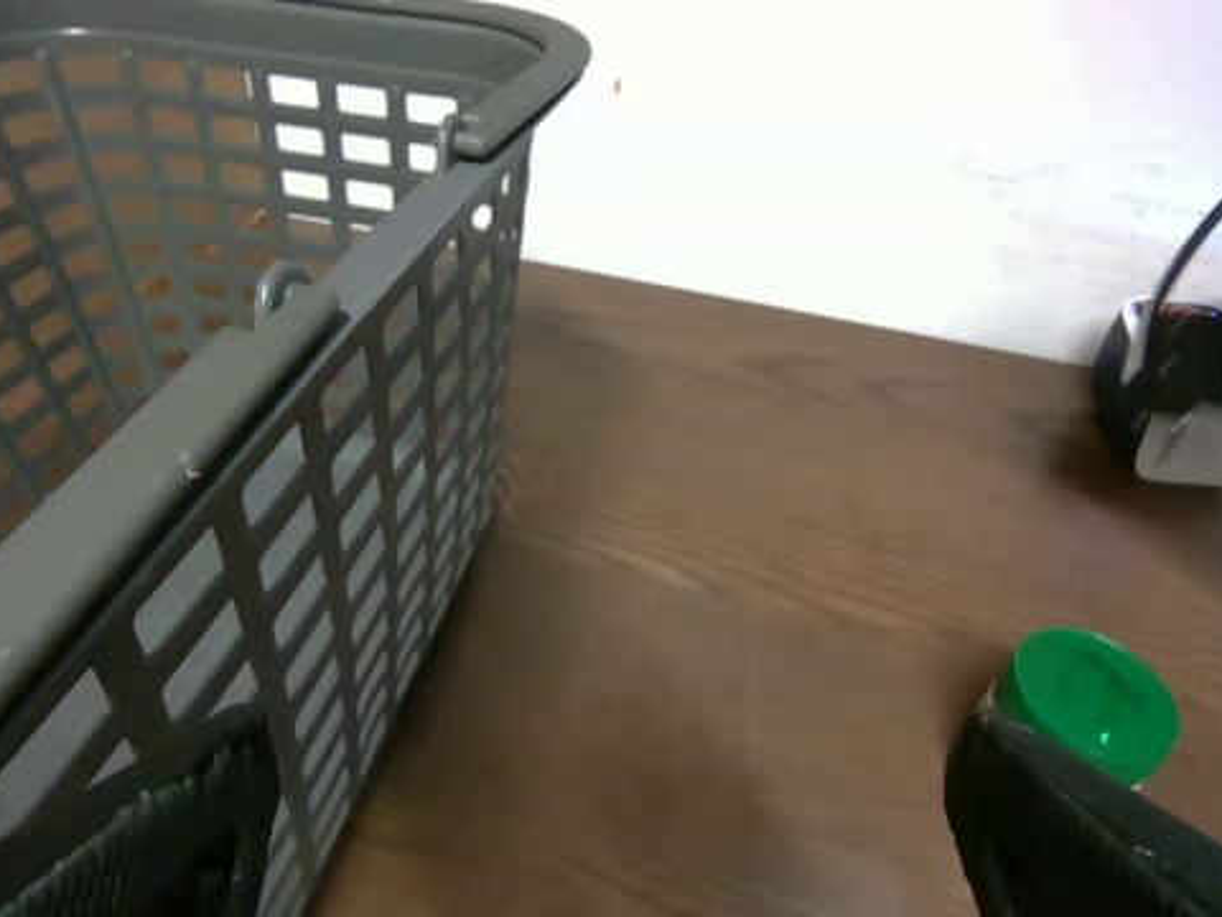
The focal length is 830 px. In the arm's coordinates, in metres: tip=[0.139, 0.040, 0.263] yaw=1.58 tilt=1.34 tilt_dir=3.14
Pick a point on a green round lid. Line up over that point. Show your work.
Green round lid: at (1085, 691)
Spot straight below the gripper: below the image
Error right in the image ≈ 0.215 m
Error up in the image ≈ 0.155 m
Image right, in the arm's axes = (cos(yaw), sin(yaw)) = (cos(1.58), sin(1.58)) = (-0.009, 1.000)
Image up, in the arm's axes = (-sin(yaw), cos(yaw)) = (-1.000, -0.009)
Move = error right · image right + error up · image up = 0.215 · (-0.009, 1.000) + 0.155 · (-1.000, -0.009) = (-0.157, 0.214) m
Target = tip + move = (0.139, 0.040) + (-0.157, 0.214) = (-0.018, 0.254) m
Distance to move = √((-0.157)² + 0.214²) = 0.265 m
Lined up already (within 0.02 m)? 0.265 ≥ 0.02, so no
